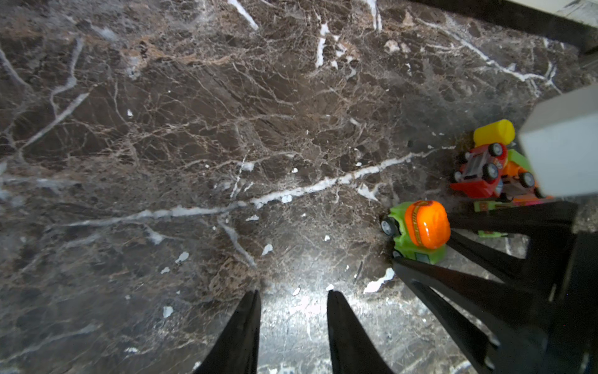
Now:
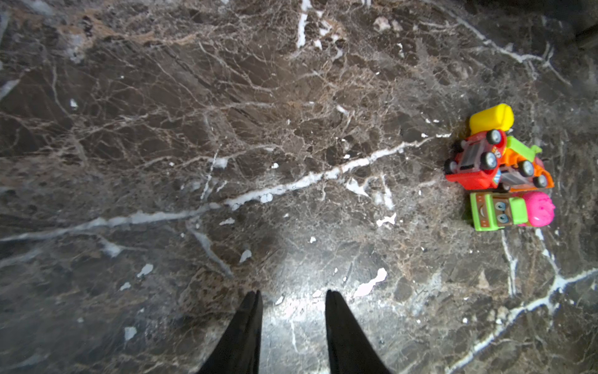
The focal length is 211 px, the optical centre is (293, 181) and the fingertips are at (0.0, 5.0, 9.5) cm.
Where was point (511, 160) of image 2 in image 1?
[512, 171]
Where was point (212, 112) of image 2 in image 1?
[242, 122]
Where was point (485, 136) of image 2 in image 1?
[487, 149]
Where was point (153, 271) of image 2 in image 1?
[188, 259]
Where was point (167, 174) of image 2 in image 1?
[203, 174]
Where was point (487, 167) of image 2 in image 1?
[489, 178]
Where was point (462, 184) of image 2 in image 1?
[466, 192]
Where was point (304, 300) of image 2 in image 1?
[318, 293]
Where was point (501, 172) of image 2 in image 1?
[503, 183]
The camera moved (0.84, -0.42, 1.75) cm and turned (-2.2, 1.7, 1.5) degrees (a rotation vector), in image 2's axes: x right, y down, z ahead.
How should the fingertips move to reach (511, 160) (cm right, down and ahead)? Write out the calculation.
In image 1: (512, 171)
Lens distortion: small, but non-square pixels can throw off triangulation
Estimated depth ~ 17.1 cm
Right of the camera ~ 17.8 cm
Down from the camera ~ -1.6 cm
From the fingertips = (right, down, depth) - fingertips = (17.8, -1.6, 17.1) - (0.0, 5.0, 9.5) = (17.8, -6.6, 7.6) cm
Would closing now pinch that exact spot? no
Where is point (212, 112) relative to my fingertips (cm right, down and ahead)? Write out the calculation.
In image 1: (242, 122)
Lens distortion: small
Corrected for the turn = (242, 122) rotated by (2.2, -1.7, -1.5) degrees = (233, 114)
Parallax in x = 233 - 212 = 21 px
Pixels from centre = 233 - 293 = -60 px
Depth = (focal length * move right - pixels from centre * move ahead) / parallax = (211 * 0.84 - (-60) * 1.75) / 21 = (177.24 - (-105)) / 21 = 282.24 / 21 = 13.4 cm
Right of the camera ~ -5.2 cm
Down from the camera ~ -4.1 cm
From the fingertips = (right, down, depth) - fingertips = (-5.2, -4.1, 13.4) - (0.0, 5.0, 9.5) = (-5.2, -9.1, 3.9) cm
Would closing now pinch that exact spot? no
